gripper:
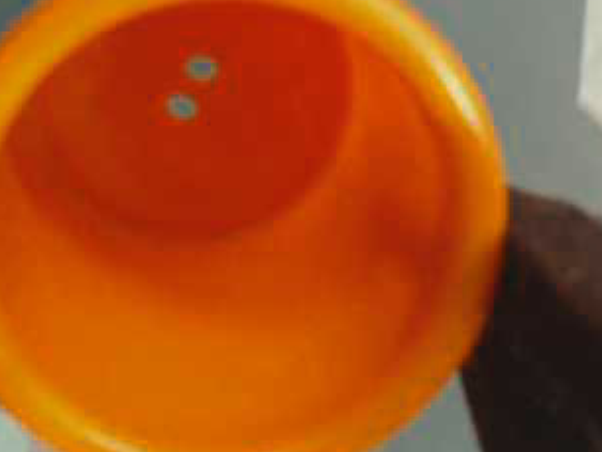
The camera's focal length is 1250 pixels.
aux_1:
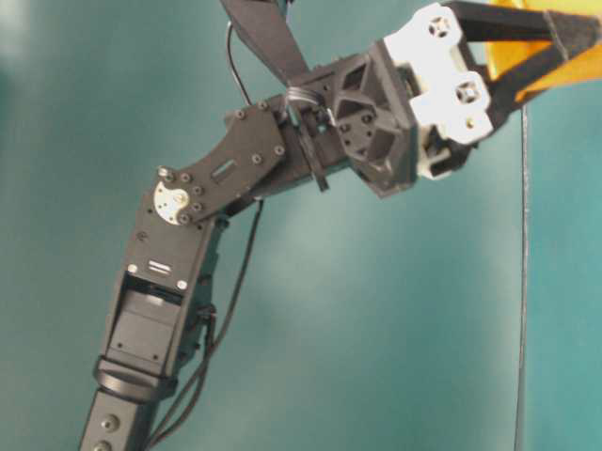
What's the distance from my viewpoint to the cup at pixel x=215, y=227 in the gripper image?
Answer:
0.169 m
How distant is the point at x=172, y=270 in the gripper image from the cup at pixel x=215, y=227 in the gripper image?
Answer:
0.011 m
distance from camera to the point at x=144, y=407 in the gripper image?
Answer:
0.134 m
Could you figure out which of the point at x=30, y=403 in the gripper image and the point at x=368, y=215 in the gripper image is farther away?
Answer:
the point at x=368, y=215 in the gripper image
